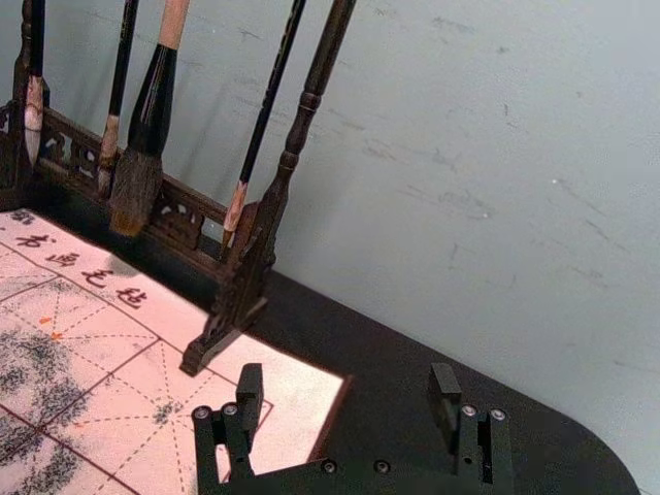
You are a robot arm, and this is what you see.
**Can you tell me which is farther away, point (129, 396) or point (555, 20)?**
point (555, 20)

**Would you say point (178, 142) is behind point (293, 431), depth-wise, from the camera's view?**
yes

**Depth to point (332, 92), please. Measure in inches.**
14.9 inches

**Find the depth of point (411, 63). Measure in inches.**
13.8 inches

**how far away is point (147, 292) from the camera in this shot
Measure in inches.**
13.6 inches

